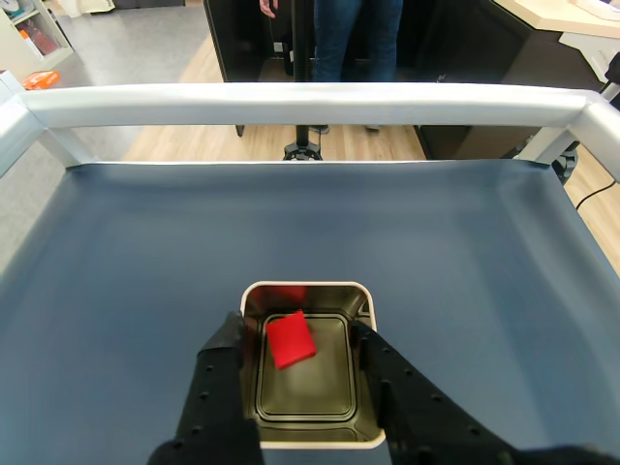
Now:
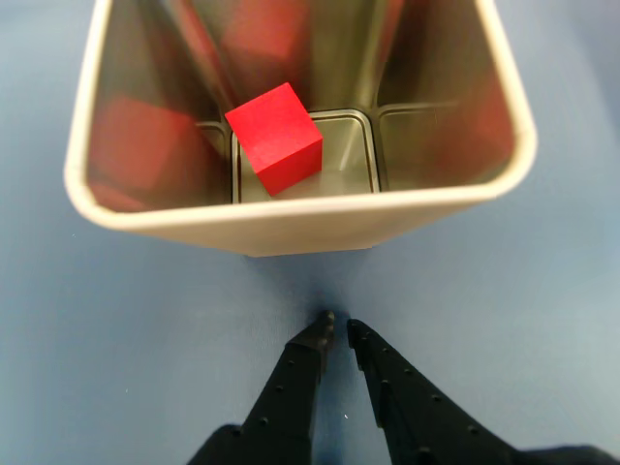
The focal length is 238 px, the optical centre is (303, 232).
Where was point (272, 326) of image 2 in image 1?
out of view
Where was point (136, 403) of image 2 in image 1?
out of view
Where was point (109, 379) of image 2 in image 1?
out of view
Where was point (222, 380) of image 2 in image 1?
out of view
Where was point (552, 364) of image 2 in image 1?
out of view
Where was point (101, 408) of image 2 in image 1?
out of view
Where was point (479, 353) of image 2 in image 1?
out of view
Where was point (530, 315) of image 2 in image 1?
out of view
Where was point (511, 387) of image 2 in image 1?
out of view
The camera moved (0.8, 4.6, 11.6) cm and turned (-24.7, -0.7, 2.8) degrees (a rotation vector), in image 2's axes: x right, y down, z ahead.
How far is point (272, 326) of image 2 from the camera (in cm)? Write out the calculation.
In image 1: out of view, so can't triangulate
Depth by eye ≈ 13.6 cm
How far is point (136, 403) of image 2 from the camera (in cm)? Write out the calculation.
In image 1: out of view, so can't triangulate
Depth by eye ≈ 13.4 cm
